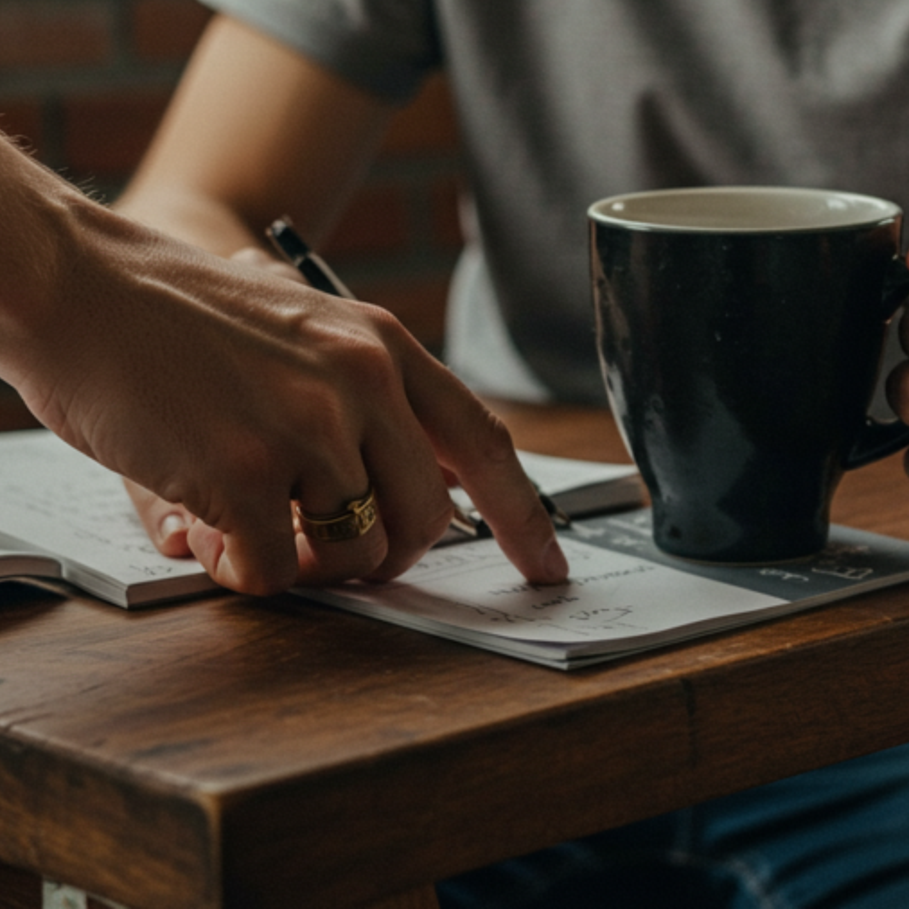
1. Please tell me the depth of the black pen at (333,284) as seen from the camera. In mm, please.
735 millimetres
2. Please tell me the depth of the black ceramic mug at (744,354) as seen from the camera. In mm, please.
627 millimetres
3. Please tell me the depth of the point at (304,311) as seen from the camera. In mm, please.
632 millimetres
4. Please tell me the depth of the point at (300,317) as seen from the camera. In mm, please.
629 millimetres
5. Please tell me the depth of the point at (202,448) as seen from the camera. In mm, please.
606 millimetres
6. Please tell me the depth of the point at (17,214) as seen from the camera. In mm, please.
606 millimetres
